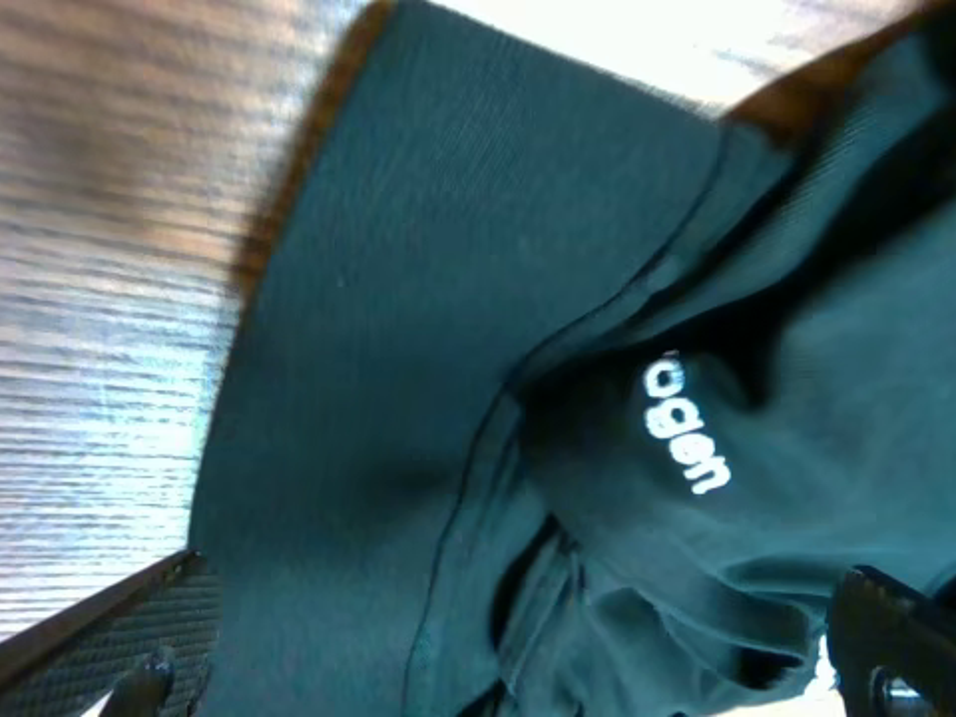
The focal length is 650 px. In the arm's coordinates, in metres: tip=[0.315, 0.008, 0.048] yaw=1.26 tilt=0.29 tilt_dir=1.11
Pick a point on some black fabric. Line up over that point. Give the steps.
Black fabric: at (576, 277)
Going straight down, the gripper lands at: (456, 407)
Error right in the picture ≈ 0.022 m
Error up in the picture ≈ 0.030 m
Picture right, in the arm's axes = (cos(yaw), sin(yaw)) = (cos(1.26), sin(1.26)) = (0.306, 0.952)
Picture up, in the arm's axes = (-sin(yaw), cos(yaw)) = (-0.952, 0.306)
Move = error right · picture right + error up · picture up = 0.022 · (0.306, 0.952) + 0.030 · (-0.952, 0.306) = (-0.022, 0.030) m
Goal = tip + move = (0.315, 0.008) + (-0.022, 0.030) = (0.293, 0.038) m
Distance to move = √((-0.022)² + 0.030²) = 0.037 m
Lined up already (within 0.02 m)? 0.037 ≥ 0.02, so no
